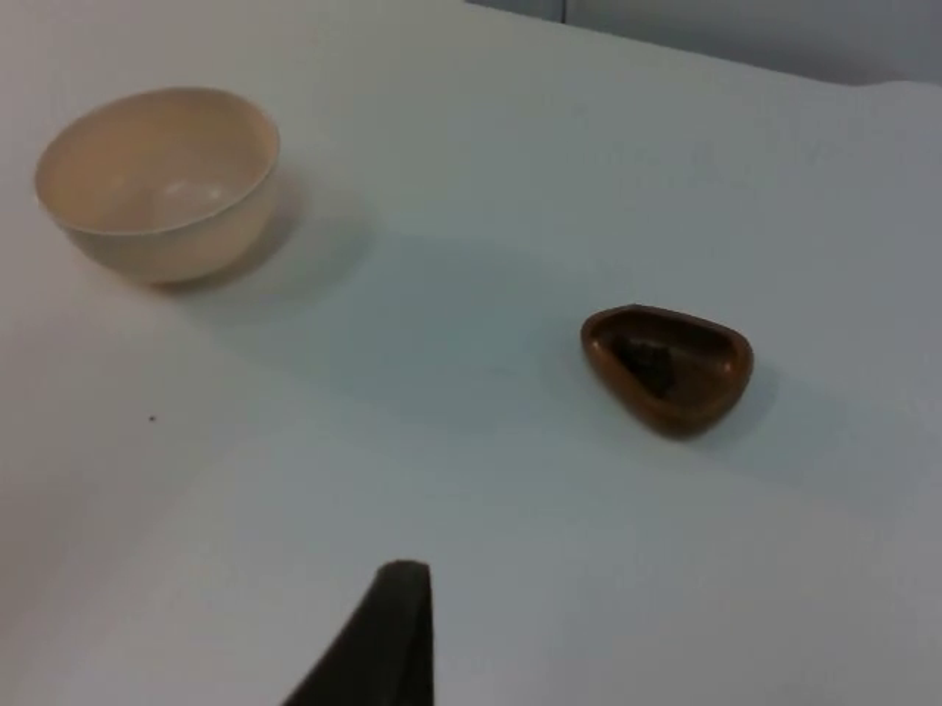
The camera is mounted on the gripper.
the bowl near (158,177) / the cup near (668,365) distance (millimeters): 363
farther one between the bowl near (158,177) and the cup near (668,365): bowl
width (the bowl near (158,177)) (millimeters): 133
